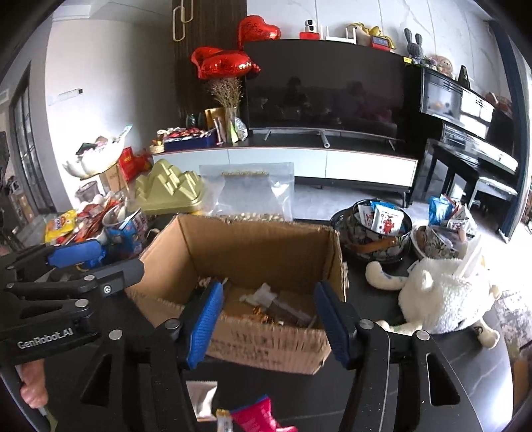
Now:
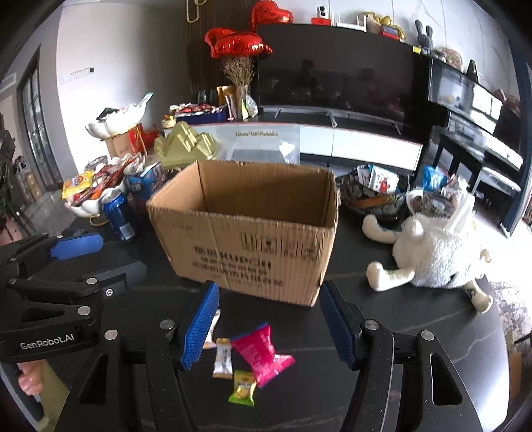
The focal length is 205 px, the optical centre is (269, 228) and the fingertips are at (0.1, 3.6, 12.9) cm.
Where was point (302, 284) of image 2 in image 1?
[303, 363]
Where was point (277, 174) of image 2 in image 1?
[270, 232]
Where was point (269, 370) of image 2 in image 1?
out of view
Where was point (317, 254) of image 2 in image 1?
[320, 348]
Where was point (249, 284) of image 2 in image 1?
[246, 360]
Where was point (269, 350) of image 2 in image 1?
[271, 425]
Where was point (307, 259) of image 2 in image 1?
[308, 351]
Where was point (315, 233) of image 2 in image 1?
[319, 336]
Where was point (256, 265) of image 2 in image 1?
[252, 351]
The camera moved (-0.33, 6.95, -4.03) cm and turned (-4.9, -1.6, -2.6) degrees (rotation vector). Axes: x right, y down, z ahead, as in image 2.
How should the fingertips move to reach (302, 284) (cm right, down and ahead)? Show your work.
Match in image 1: (303, 363)
Lens distortion: too large to triangulate
Estimated depth ≈ 24.5 cm
Right of the camera ≈ 4.1 cm
Down from the camera ≈ 6.9 cm
From the fingertips = (right, down, depth) − fingertips = (4.1, 6.9, 24.5) − (0.1, 3.6, 12.9) = (4.0, 3.3, 11.6) cm
Between the fingers? no
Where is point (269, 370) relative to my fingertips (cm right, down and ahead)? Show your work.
Match in image 1: out of view, so can't triangulate
Estimated depth ≈ 20.3 cm
Right of the camera ≈ 0.0 cm
Down from the camera ≈ 16.9 cm
From the fingertips = (right, down, depth) − fingertips = (0.0, 16.9, 20.3) − (0.1, 3.6, 12.9) = (-0.1, 13.3, 7.4) cm
Between the fingers? no
